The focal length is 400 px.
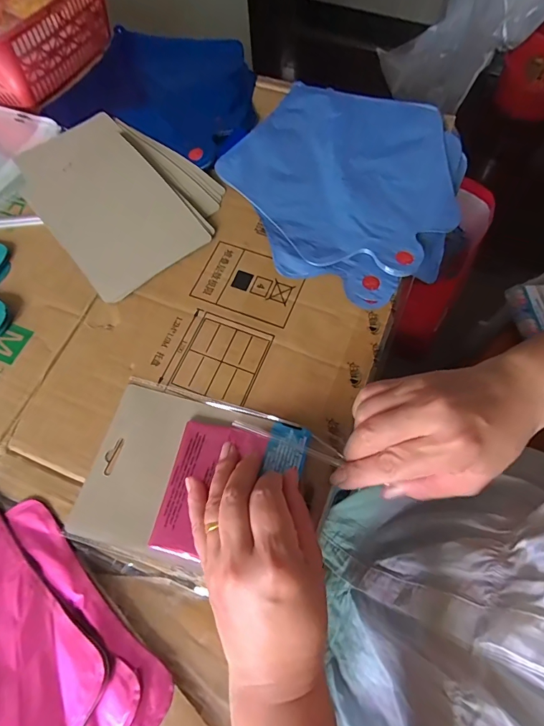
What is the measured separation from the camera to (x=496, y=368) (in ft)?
0.875

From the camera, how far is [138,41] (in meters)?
0.524

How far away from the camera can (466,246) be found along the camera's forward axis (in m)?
0.703

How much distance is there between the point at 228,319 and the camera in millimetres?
347

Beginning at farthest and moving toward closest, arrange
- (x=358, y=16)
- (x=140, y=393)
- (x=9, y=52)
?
(x=358, y=16) > (x=9, y=52) > (x=140, y=393)

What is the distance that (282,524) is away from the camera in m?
0.223

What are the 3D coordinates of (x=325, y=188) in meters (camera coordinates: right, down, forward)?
(0.052, -0.172, 0.397)

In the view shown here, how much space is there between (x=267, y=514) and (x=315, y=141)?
38.4 cm

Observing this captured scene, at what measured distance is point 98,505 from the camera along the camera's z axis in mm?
289

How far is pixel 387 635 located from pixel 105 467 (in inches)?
10.01

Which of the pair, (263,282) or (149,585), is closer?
(149,585)

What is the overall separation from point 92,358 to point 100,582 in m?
0.168

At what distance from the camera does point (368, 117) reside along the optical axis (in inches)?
17.29

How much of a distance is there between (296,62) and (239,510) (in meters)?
2.573

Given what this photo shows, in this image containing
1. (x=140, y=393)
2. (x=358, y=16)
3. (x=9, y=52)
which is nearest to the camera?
(x=140, y=393)

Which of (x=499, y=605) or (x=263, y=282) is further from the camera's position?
(x=263, y=282)

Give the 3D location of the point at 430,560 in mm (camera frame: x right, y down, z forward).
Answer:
(130, 161, 328)

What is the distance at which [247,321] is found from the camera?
345 millimetres

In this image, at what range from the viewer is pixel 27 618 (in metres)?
0.258

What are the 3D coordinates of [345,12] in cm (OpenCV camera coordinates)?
(38.0, -180.6, 207.8)

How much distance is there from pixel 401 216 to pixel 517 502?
270 millimetres

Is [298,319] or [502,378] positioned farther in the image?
[298,319]

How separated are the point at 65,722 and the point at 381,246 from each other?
40.6 cm
